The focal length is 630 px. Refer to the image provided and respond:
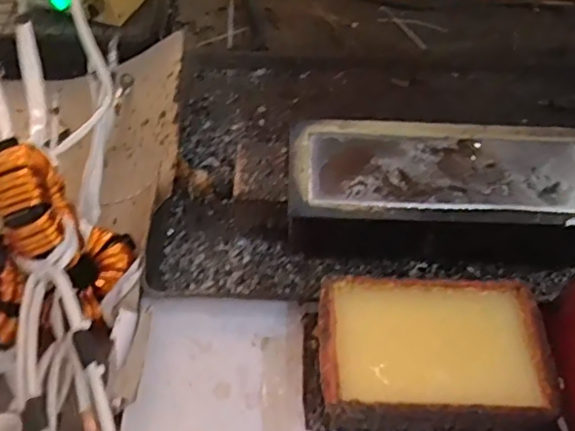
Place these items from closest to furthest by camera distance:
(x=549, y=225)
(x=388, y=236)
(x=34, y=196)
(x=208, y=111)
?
(x=34, y=196) < (x=549, y=225) < (x=388, y=236) < (x=208, y=111)

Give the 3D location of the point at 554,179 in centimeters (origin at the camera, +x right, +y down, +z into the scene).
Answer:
(28.2, -3.8, 67.0)

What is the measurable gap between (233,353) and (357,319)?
12.9cm

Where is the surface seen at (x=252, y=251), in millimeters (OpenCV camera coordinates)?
(-38, 39, 698)

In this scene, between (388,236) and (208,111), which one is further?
(208,111)

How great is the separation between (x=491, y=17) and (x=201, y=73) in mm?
506

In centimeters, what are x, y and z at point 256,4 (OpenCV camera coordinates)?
(-5.1, -34.6, 103.1)

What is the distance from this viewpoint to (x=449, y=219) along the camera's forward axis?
633mm

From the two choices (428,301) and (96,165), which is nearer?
(428,301)

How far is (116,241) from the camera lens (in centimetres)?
68.2

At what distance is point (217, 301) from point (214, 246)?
0.248ft

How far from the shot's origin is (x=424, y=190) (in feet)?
2.16

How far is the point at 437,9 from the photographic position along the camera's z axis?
108.9cm

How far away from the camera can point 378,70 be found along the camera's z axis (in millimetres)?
898

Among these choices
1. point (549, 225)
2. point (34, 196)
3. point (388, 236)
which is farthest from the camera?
point (388, 236)

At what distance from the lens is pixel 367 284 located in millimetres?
602

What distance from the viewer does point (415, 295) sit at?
600 millimetres

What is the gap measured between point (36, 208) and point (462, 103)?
1.968 feet

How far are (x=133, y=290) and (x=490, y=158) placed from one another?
1.325 ft

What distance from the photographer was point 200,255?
696 millimetres

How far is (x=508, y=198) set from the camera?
25.66 inches

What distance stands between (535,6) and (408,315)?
69.7 cm

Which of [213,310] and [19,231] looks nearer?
[19,231]
